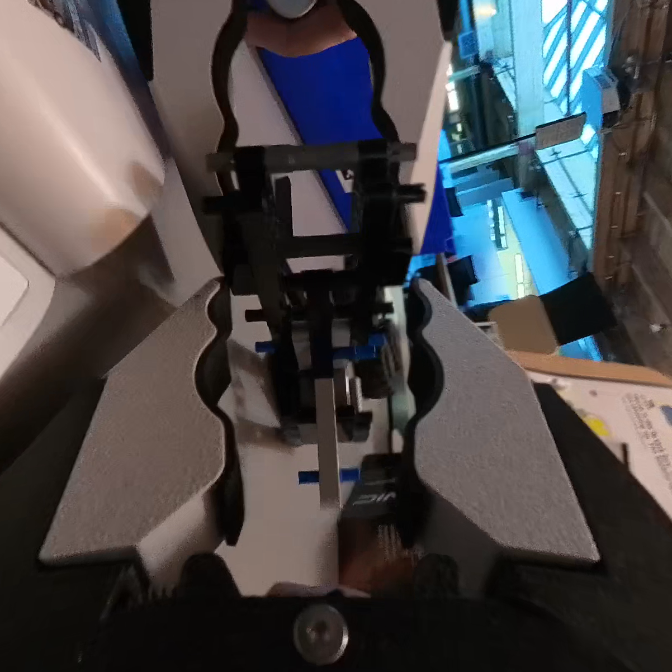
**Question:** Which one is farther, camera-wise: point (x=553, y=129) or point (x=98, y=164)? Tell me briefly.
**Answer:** Depth comparison of point (x=553, y=129) and point (x=98, y=164): the farther is point (x=553, y=129).

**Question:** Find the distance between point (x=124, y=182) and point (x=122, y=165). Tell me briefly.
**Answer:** The 3D distance between point (x=124, y=182) and point (x=122, y=165) comes to 4 mm.

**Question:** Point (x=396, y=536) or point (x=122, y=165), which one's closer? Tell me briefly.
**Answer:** Of point (x=122, y=165) and point (x=396, y=536), the one in front from the camera's view is point (x=122, y=165).

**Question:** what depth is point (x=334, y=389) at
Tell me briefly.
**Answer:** Point (x=334, y=389) is at a depth of 173 mm.

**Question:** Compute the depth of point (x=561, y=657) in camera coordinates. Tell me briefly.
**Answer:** From the viewpoint of this photo, point (x=561, y=657) is 50 mm away.

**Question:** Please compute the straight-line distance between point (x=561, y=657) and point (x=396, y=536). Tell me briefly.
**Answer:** Point (x=396, y=536) lies at a distance from point (x=561, y=657) of about 223 mm.

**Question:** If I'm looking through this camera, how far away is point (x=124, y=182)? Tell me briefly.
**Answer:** Looking through the camera, point (x=124, y=182) is about 111 mm away.

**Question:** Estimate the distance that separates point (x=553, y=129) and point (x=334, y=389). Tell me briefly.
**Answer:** The Euclidean distance from point (x=553, y=129) to point (x=334, y=389) measures 3740 mm.

